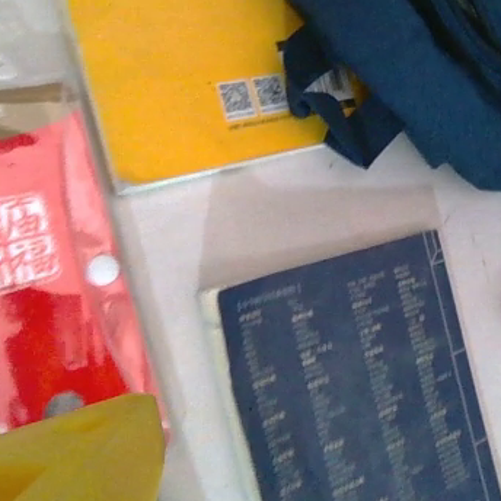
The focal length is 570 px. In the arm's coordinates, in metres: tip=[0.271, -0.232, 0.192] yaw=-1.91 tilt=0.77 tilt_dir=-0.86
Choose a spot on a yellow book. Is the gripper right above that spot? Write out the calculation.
Yellow book: at (175, 22)
Where the gripper would land: (168, 354)
Offset right in the image ≈ -0.006 m
Offset up in the image ≈ 0.144 m
Image right, in the arm's axes = (cos(yaw), sin(yaw)) = (cos(-1.91), sin(-1.91)) = (-0.333, -0.943)
Image up, in the arm's axes = (-sin(yaw), cos(yaw)) = (0.943, -0.333)
Move = offset right × image right + offset up × image up = -0.006 × (-0.333, -0.943) + 0.144 × (0.943, -0.333) = (0.138, -0.042) m
Goal = tip + move = (0.271, -0.232) + (0.138, -0.042) = (0.409, -0.274) m
Length of the move = √(0.138² + (-0.042)²) = 0.144 m
Lined up (within 0.02 m)? 0.144 ≥ 0.02, so no
